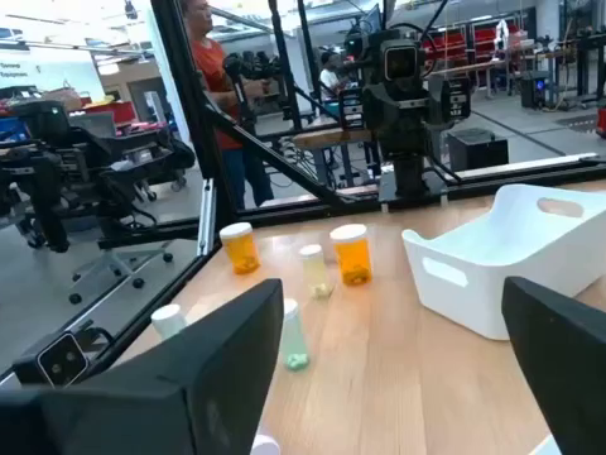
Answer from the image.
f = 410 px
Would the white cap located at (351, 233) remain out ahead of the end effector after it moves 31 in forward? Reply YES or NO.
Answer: NO
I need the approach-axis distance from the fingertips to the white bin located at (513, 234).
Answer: 14.9 in
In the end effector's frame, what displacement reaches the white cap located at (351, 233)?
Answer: left by 1.0 in, down by 5.0 in, forward by 14.8 in
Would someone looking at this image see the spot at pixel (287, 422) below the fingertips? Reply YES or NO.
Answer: YES
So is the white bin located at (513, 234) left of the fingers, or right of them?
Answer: right
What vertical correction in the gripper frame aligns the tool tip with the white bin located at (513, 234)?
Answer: down by 5.1 in
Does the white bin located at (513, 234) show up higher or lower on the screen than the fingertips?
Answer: higher
